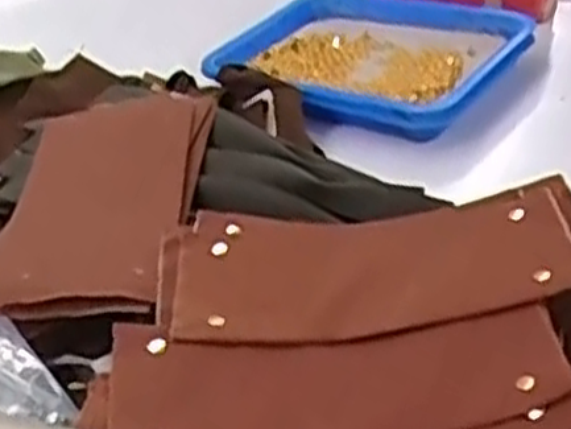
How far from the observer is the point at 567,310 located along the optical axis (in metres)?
0.582

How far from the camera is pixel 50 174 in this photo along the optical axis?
28.89 inches

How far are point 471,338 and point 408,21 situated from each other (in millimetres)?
537

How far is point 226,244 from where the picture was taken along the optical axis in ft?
2.155

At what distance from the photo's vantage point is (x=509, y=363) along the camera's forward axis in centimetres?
54.5

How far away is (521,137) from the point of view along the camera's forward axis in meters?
0.998

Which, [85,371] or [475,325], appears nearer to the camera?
[475,325]

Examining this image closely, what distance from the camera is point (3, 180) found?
0.807 m

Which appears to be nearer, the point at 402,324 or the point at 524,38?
the point at 402,324

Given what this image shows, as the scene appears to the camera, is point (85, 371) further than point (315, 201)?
No

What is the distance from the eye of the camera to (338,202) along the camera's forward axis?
2.372 ft

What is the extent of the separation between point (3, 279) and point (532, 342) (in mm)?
335

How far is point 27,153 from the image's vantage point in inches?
32.61

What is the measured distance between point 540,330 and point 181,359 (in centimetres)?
20.3

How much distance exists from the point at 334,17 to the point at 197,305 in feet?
1.697

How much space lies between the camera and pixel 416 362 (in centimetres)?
55.4

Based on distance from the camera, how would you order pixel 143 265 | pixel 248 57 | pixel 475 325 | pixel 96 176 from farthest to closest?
pixel 248 57 > pixel 96 176 > pixel 143 265 > pixel 475 325

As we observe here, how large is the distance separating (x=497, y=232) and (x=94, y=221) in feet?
0.888

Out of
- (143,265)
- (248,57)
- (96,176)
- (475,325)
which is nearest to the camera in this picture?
(475,325)

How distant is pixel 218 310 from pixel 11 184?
0.266 m

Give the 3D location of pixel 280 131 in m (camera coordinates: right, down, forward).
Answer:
(-0.004, -0.069, 0.842)

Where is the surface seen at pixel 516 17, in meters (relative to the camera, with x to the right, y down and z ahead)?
(0.221, -0.188, 0.950)

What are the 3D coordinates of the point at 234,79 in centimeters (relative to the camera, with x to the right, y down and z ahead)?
(-4.5, -11.7, 88.2)
